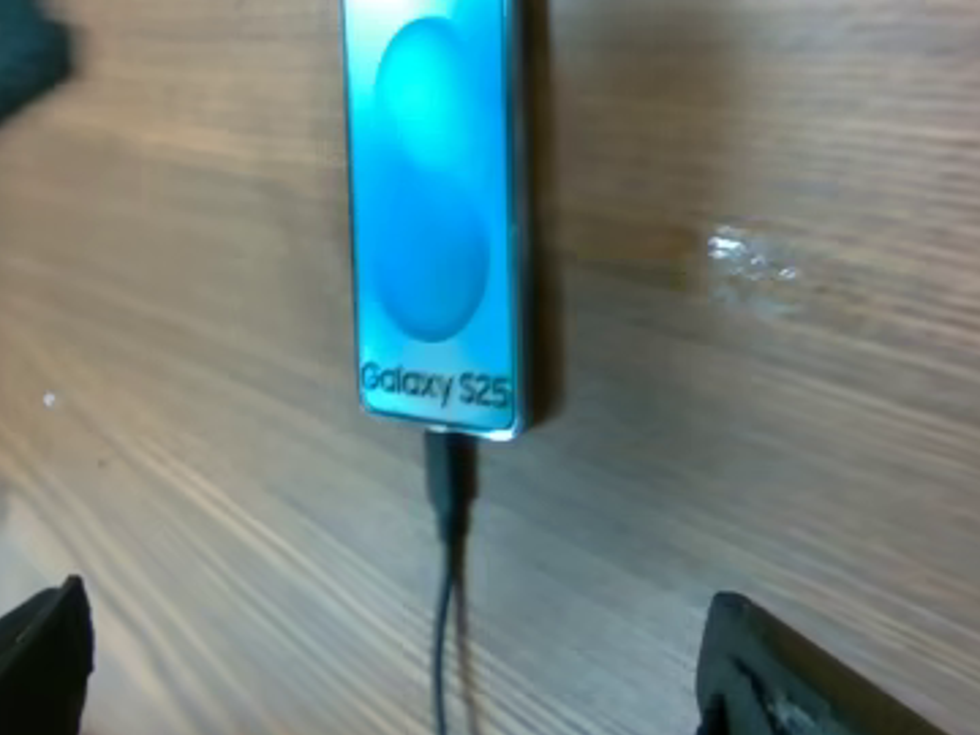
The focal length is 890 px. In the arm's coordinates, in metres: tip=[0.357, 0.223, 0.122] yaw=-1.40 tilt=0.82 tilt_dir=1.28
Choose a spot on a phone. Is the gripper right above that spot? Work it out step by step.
Phone: at (431, 1)
Where the gripper would land: (820, 435)
Offset right in the picture ≈ -0.108 m
Offset up in the picture ≈ 0.108 m
Picture right, in the arm's axes = (cos(yaw), sin(yaw)) = (cos(-1.40), sin(-1.40)) = (0.170, -0.985)
Picture up, in the arm's axes = (-sin(yaw), cos(yaw)) = (0.985, 0.170)
Move = offset right · picture right + offset up · picture up = -0.108 · (0.170, -0.985) + 0.108 · (0.985, 0.170) = (0.088, 0.125) m
New position = tip + move = (0.357, 0.223) + (0.088, 0.125) = (0.445, 0.348) m
Length of the move = √(0.088² + 0.125²) = 0.153 m
Lined up (within 0.02 m)? 0.153 ≥ 0.02, so no
